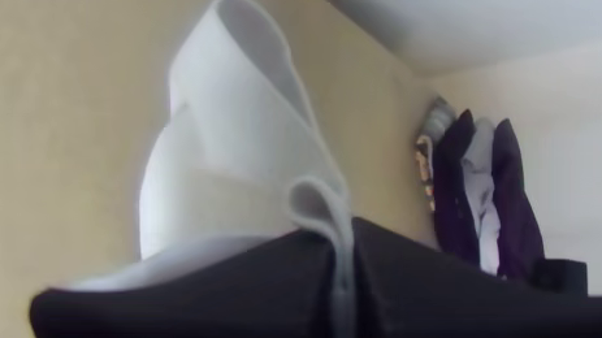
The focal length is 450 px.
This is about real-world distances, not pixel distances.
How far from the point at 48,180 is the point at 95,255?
0.048m

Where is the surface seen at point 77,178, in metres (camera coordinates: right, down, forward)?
(-0.122, 0.008, 0.224)

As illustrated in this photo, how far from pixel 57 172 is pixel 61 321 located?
0.199 m

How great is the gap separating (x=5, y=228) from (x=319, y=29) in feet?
1.189

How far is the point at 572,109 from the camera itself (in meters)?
1.457

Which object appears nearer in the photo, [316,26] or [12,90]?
[12,90]

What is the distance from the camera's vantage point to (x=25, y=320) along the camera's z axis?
186 millimetres

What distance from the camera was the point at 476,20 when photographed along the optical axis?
2.716ft

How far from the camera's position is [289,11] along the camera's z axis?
16.23 inches

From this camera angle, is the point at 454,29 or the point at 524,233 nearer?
the point at 524,233

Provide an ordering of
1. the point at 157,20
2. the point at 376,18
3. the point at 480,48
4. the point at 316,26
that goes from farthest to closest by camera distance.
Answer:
the point at 480,48
the point at 376,18
the point at 316,26
the point at 157,20

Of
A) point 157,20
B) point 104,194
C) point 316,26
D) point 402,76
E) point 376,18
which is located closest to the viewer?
point 104,194

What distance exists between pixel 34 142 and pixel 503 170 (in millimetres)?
601

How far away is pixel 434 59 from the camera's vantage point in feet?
3.412

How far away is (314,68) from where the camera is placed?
1.440 feet

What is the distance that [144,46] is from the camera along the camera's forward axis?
0.270 meters

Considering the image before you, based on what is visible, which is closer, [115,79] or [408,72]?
[115,79]

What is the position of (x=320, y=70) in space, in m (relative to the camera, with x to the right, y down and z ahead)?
(0.019, -0.099, 0.447)

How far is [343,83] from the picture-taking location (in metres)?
0.484

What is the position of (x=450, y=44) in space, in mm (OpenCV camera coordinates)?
(341, -281, 956)

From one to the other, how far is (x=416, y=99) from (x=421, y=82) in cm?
5.4

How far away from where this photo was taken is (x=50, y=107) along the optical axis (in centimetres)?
21.3

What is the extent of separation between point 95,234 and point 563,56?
3.745 ft
